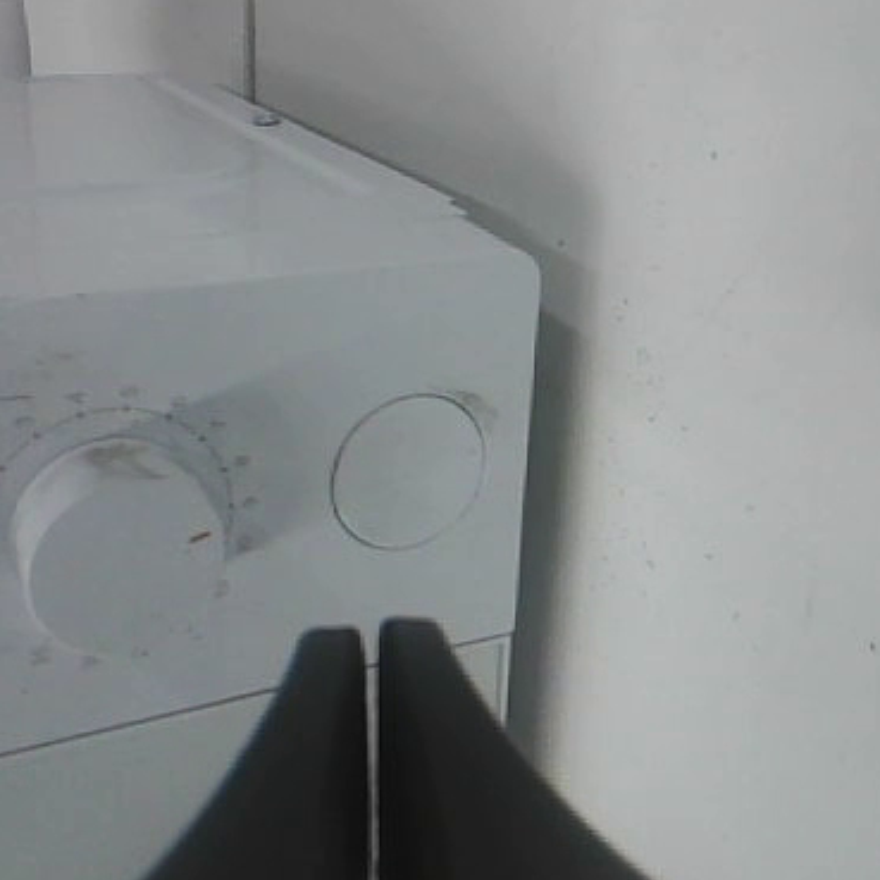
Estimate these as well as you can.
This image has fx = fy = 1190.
gripper aperture needed for the round button at (406, 475) (centimetres)? -> ~3.5 cm
i need the depth for the round button at (406, 475)
I need it in centimetres. -> ~24.8 cm
